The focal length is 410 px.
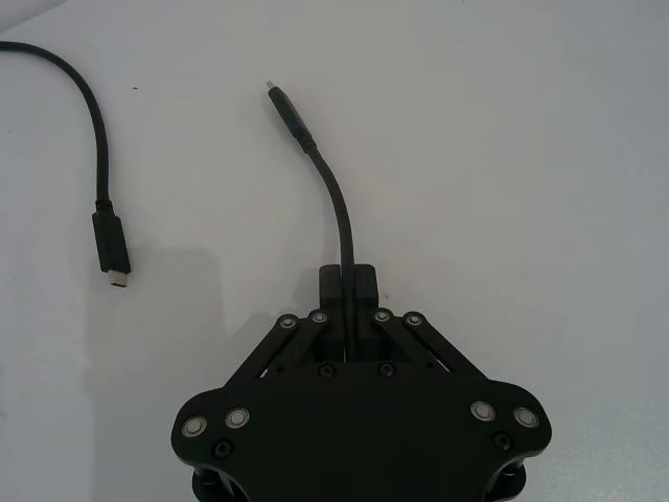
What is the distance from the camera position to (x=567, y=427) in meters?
0.150

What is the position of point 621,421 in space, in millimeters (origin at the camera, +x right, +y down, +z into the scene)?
(107, 63, 151)

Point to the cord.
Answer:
(340, 202)

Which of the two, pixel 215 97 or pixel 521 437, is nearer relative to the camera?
pixel 521 437

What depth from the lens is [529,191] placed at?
182 mm

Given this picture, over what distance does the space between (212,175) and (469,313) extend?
0.125 m

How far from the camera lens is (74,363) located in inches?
6.10

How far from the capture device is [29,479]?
141mm

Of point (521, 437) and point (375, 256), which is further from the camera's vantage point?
point (375, 256)

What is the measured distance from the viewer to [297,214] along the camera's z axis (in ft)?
0.587

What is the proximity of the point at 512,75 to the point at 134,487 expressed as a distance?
0.238m

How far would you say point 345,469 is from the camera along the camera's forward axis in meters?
0.089

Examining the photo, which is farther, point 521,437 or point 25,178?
point 25,178

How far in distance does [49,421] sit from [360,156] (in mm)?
160

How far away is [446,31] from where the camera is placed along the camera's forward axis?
209 millimetres

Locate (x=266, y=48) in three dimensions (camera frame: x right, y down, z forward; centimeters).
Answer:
(-3.4, -10.3, 20.6)

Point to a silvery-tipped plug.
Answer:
[282, 105]

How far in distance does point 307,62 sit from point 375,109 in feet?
0.141

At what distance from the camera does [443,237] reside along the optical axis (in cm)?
17.4
